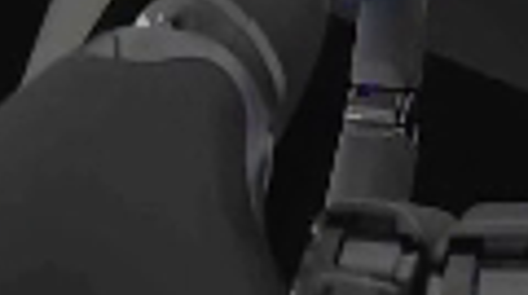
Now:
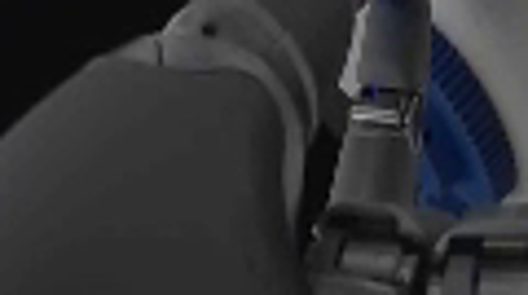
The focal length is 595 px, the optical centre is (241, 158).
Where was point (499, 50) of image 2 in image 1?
out of view
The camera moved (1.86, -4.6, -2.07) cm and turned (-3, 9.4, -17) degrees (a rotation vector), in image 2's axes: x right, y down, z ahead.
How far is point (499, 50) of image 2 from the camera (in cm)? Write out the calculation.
In image 1: out of view, so can't triangulate
Depth by eye ≈ 13.5 cm
